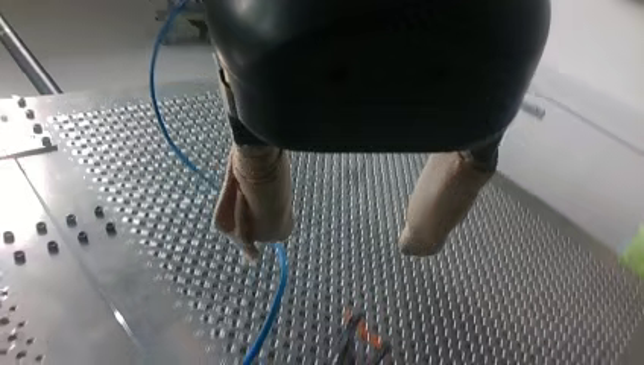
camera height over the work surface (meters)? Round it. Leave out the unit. 0.41
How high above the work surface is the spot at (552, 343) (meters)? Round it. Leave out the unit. 0.00
